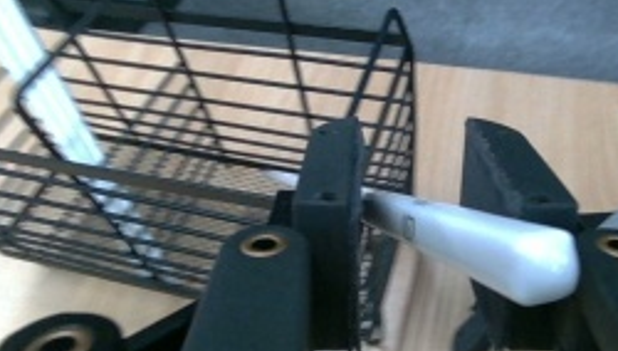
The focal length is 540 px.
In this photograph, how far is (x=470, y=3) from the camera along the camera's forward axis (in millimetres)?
1374

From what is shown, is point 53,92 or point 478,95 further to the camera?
point 478,95

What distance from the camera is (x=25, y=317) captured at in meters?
0.30

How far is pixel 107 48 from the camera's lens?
435 millimetres

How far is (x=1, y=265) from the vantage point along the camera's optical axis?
0.33 metres

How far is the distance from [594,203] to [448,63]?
3.376 feet

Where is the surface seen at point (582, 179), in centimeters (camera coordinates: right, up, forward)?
(15.7, -0.2, 29.1)

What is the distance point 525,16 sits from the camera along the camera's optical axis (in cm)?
131.1

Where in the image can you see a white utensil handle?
(480, 245)

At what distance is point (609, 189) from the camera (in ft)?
0.93

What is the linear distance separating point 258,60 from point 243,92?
35mm

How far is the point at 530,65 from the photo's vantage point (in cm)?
120.6

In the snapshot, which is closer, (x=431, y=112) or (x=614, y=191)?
(x=614, y=191)

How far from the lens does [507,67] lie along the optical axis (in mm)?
1213

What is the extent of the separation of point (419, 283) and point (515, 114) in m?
0.13

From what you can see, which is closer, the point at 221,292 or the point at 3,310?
the point at 221,292

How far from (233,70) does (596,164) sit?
254 millimetres

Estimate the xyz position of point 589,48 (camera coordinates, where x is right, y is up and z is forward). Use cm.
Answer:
(67.3, 30.6, 120.8)
